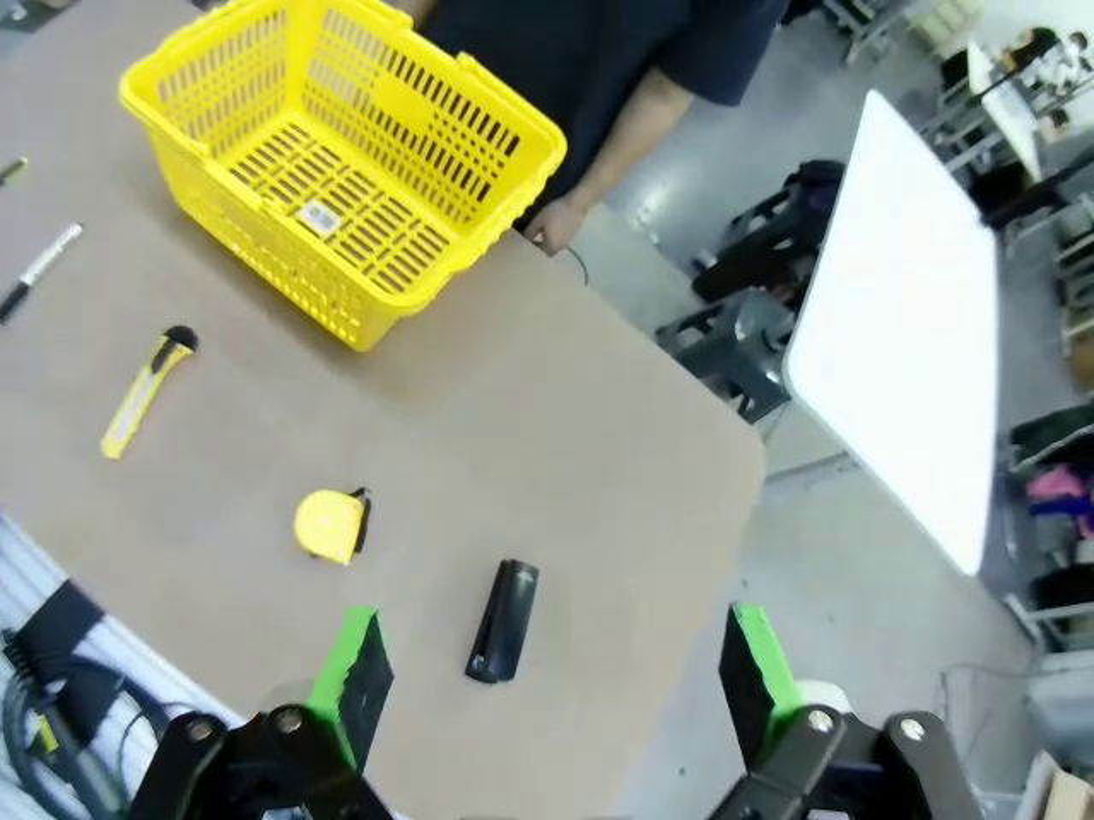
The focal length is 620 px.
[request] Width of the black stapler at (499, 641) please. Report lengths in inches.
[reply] Approximately 1.6 in.
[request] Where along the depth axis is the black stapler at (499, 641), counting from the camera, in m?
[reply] Approximately 0.531 m.
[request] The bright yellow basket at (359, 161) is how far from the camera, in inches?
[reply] Approximately 25.4 in.
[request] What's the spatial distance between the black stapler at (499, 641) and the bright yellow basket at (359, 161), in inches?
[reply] Approximately 21.1 in.
